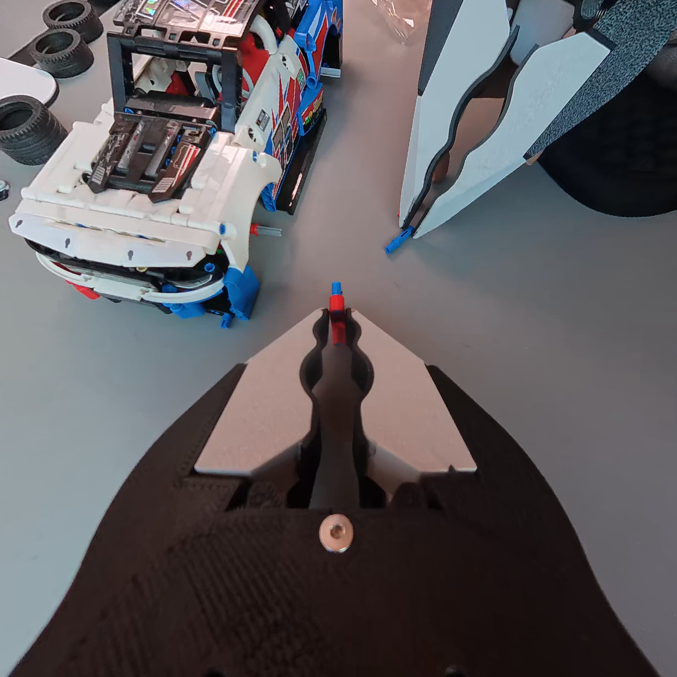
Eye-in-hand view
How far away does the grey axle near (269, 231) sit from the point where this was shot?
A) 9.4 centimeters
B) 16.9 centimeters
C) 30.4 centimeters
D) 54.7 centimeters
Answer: B
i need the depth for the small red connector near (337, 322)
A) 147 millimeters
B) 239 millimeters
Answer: A
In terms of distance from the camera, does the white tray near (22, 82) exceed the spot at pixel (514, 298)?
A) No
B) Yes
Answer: B
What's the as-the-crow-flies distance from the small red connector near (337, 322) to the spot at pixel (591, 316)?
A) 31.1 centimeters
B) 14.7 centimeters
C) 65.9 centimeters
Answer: B
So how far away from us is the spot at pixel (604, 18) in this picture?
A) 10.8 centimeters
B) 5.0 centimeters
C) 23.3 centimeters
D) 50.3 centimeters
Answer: A
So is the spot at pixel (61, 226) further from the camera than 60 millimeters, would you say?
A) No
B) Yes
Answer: B
